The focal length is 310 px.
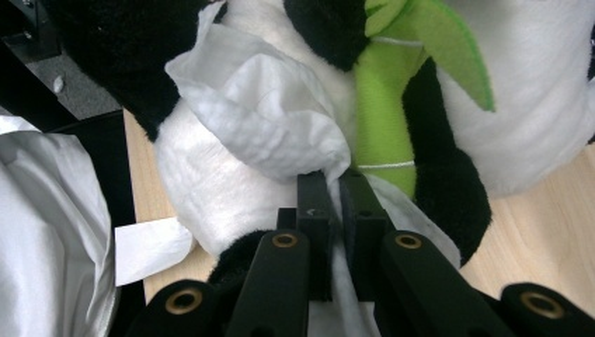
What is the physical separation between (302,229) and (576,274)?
0.20m

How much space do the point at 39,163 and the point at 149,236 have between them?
198mm

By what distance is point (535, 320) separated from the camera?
0.156 ft

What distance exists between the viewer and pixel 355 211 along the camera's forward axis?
2.73 inches

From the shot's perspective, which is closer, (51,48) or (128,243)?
(128,243)

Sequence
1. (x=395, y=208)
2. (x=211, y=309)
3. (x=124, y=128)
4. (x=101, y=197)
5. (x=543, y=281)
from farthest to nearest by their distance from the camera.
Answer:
(x=124, y=128)
(x=101, y=197)
(x=543, y=281)
(x=395, y=208)
(x=211, y=309)

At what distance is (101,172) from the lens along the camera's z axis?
13.18 inches

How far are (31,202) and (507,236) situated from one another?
0.37 m

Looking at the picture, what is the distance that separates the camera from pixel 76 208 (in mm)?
294

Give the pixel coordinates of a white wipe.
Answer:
(268,118)

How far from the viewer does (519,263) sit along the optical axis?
177 mm

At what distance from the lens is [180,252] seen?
18.2cm

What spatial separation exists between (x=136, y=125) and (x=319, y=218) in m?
0.19

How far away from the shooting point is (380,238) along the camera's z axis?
0.07 m

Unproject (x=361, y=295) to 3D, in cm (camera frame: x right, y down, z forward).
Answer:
(1.6, 3.1, 7.5)

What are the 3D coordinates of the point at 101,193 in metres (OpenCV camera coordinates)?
(-0.195, 0.025, 0.303)

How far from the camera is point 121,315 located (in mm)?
290

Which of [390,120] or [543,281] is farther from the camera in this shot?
[543,281]
